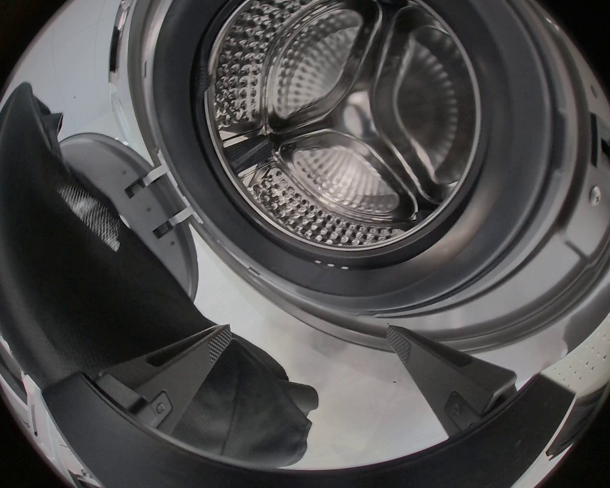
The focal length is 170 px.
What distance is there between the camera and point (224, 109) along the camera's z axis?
0.925 ft

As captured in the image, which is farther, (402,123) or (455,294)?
(402,123)

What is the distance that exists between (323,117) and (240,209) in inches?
10.22

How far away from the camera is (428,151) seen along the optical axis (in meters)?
0.248

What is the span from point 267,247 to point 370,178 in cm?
27.6

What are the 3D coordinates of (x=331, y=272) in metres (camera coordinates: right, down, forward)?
(0.032, 0.035, 0.202)

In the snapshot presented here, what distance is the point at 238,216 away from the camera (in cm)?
24.8

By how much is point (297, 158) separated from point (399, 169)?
26.1 centimetres

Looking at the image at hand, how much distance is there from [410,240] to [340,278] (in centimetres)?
8.4

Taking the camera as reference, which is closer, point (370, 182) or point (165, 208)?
point (165, 208)

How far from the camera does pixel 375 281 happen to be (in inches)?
5.59

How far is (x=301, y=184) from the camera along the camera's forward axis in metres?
0.451

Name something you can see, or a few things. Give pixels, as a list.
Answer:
- open washing machine [530, 209]
- swung-open door [101, 157]
- dark garment [72, 272]

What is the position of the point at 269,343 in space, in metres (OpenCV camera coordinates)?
(-0.110, 0.308, 0.466)

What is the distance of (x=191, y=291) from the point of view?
0.922 ft

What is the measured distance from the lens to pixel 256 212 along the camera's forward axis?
26.3cm

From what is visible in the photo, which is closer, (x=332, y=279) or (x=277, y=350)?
(x=332, y=279)

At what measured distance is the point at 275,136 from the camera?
40.0 centimetres
